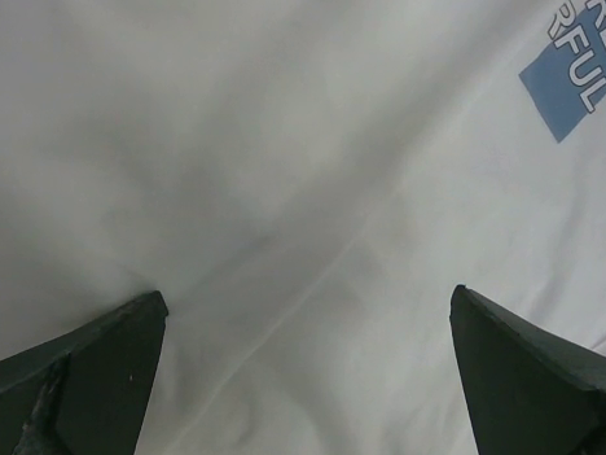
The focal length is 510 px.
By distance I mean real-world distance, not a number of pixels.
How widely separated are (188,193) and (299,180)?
3.3 cm

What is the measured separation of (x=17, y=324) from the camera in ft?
0.456

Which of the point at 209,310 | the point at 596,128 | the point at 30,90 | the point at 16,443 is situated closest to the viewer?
the point at 16,443

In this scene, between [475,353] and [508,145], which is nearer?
[475,353]

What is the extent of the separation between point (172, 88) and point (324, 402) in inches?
4.57

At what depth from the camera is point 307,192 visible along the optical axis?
0.515 feet

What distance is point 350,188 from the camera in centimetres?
16.1

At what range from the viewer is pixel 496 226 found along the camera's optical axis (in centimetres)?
18.4

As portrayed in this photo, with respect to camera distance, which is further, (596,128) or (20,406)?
(596,128)

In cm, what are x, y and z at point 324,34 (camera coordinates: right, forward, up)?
(0.6, 14.5, 5.5)

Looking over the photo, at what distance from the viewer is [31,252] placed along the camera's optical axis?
136 mm

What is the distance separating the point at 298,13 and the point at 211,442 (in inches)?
5.40

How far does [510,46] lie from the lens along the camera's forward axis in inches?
6.52

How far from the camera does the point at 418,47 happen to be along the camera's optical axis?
0.511 feet

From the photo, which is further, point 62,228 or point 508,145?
point 508,145

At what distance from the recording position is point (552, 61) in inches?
6.80

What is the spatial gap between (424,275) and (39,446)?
0.131m

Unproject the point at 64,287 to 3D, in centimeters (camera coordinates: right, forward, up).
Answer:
(-6.6, 14.1, -1.7)

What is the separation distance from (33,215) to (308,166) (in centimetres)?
7.7

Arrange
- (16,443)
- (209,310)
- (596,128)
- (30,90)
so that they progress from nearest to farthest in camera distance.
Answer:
(16,443) → (30,90) → (209,310) → (596,128)

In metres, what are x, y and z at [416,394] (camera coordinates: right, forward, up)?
(0.043, 0.192, -0.064)

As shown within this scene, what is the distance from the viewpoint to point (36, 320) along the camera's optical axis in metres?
0.141

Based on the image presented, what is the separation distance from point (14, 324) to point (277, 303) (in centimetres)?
7.5
